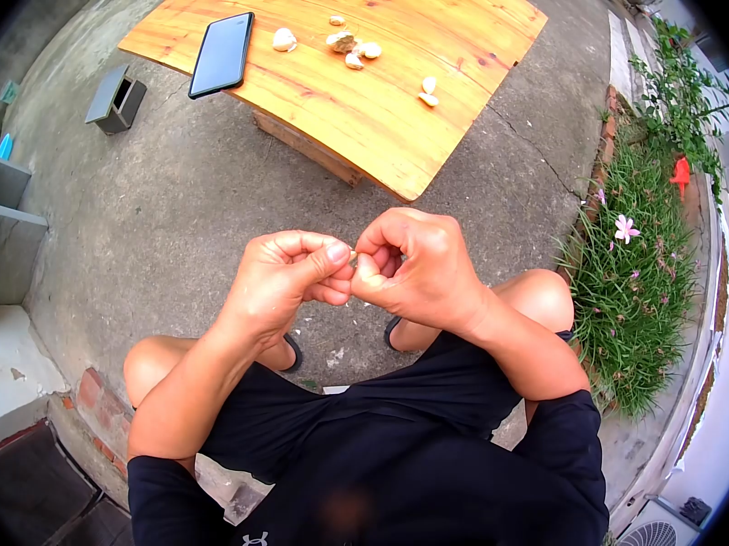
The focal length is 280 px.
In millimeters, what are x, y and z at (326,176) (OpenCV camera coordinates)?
(-111, -286, 787)

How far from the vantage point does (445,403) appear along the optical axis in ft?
1.38

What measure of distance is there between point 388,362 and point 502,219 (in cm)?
58.9

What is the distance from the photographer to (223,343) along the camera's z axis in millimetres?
216

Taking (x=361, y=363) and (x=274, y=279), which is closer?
(x=274, y=279)

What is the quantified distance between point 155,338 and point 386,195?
68.8 centimetres

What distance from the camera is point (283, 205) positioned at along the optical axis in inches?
30.54

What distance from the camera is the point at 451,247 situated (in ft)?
0.68

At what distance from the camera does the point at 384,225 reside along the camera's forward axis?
222mm

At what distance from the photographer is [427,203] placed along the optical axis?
82.3 cm

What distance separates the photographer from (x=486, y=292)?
0.24 meters

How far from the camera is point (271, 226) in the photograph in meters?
0.77

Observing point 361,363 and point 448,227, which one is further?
point 361,363

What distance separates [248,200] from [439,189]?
0.58m

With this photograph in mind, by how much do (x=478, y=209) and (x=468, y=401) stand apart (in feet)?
2.05

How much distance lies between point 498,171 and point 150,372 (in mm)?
1059

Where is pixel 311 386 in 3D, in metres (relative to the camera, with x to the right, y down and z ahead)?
(-0.157, 0.336, 0.772)

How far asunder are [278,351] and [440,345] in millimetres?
390

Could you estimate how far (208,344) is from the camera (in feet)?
0.71

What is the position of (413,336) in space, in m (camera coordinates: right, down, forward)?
(0.120, 0.155, 0.668)
